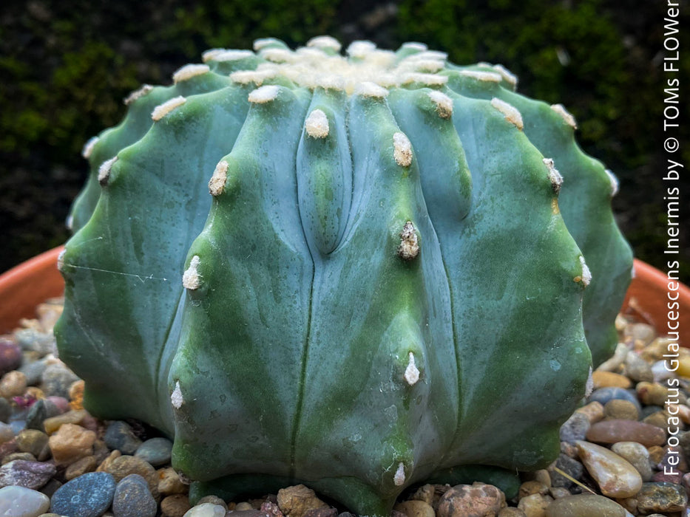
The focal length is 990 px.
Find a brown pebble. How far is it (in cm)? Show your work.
Position in the image: (626, 433)
Edge pixels: (588, 430), (665, 435)
Apparent size = √((665 − 588)² + (435 − 430)²) = 77 px
True size ≈ 1.7 cm
Distance = focal length × true size / apparent size = 990 × 1.7 / 77 = 21.9 cm
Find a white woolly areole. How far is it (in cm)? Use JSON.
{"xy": [424, 79], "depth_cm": 20.7}
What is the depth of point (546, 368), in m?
0.191
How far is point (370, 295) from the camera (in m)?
0.181
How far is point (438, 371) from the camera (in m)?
0.186
